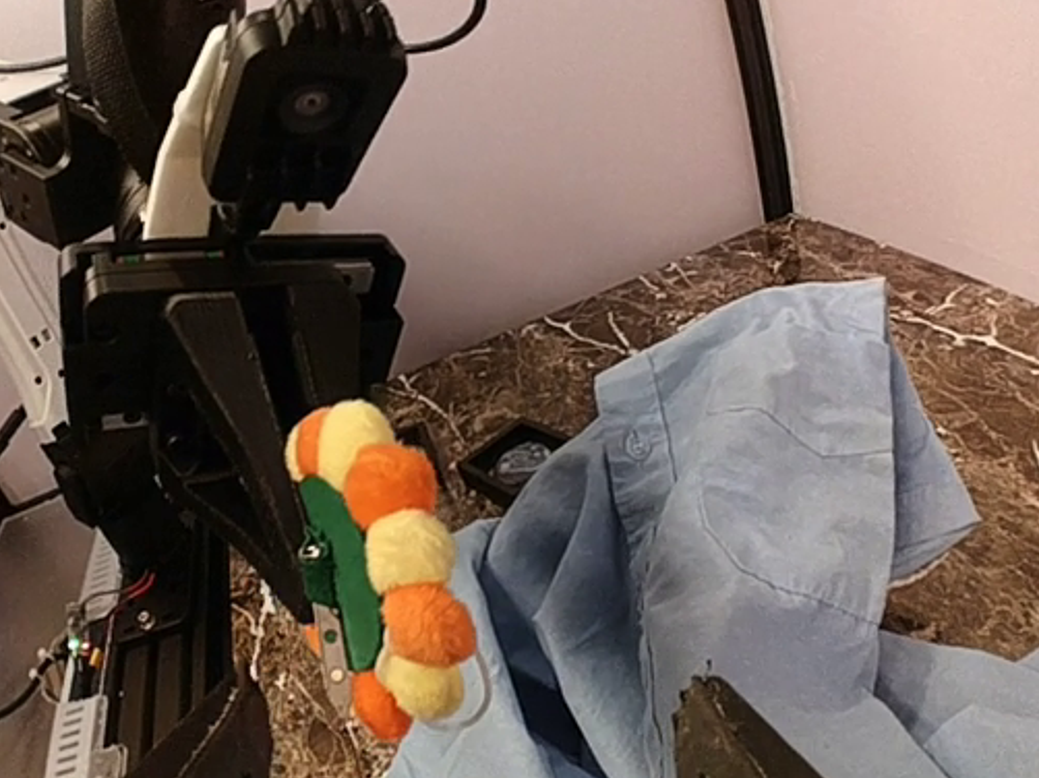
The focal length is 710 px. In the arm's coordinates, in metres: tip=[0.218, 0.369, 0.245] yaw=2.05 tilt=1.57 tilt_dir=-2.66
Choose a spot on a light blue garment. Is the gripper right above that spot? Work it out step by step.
Light blue garment: at (762, 476)
Spot straight below the gripper: below the image
Error right in the image ≈ 0.091 m
Error up in the image ≈ 0.150 m
Image right, in the arm's axes = (cos(yaw), sin(yaw)) = (cos(2.05), sin(2.05)) = (-0.461, 0.887)
Image up, in the arm's axes = (-sin(yaw), cos(yaw)) = (-0.887, -0.461)
Move = error right × image right + error up × image up = 0.091 × (-0.461, 0.887) + 0.150 × (-0.887, -0.461) = (-0.175, 0.012) m
New position = tip + move = (0.218, 0.369) + (-0.175, 0.012) = (0.043, 0.381) m
Length of the move = √((-0.175)² + 0.012²) = 0.175 m
Lined up (within 0.02 m)? 0.175 ≥ 0.02, so no
